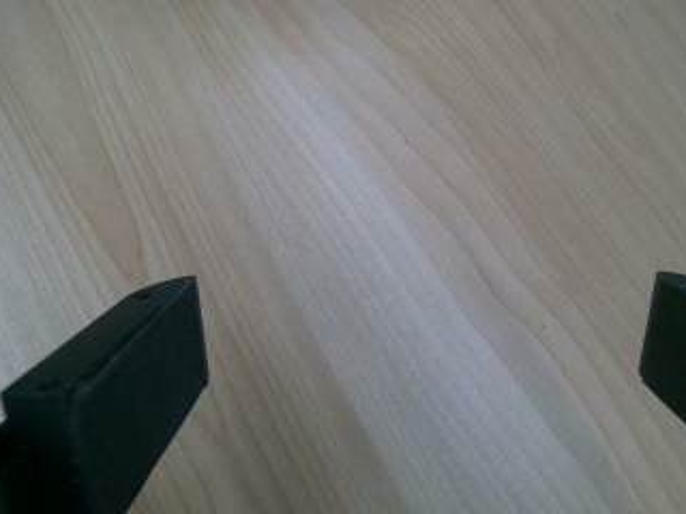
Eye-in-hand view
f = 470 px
[request] how far away is the surface at (x=678, y=474) from the camera in this shot
A) 32.6 cm
B) 17.1 cm
[reply] B)
[request] how far away is the surface at (x=80, y=110) from the camera in this shot
A) 10.5 cm
B) 6.9 cm
C) 15.9 cm
[reply] C)
[request] Let me know the depth of the surface at (x=314, y=108).
A) 18.4 cm
B) 39.1 cm
[reply] A)
[request] Depth to the surface at (x=322, y=101), please.
A) 18.6 cm
B) 10.6 cm
[reply] A)
[request] Compute the depth of the surface at (x=247, y=93) in camera coordinates.
A) 152.5 cm
B) 74.6 cm
C) 17.8 cm
D) 36.5 cm
[reply] C)
[request] Determine the distance from the surface at (x=678, y=474) to the surface at (x=506, y=180).
A) 7.1 cm
B) 13.5 cm
[reply] B)
[request] please estimate depth for the surface at (x=506, y=180)
A) 19.8 cm
B) 32.1 cm
[reply] A)
